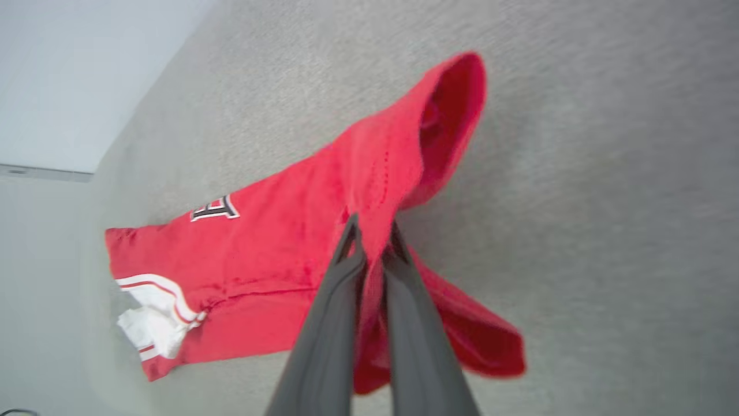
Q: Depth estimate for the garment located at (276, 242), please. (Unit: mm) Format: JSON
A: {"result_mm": 213}
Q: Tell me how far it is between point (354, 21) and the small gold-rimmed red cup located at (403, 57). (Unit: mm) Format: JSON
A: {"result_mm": null}
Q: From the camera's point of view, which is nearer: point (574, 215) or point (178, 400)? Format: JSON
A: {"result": "point (574, 215)"}
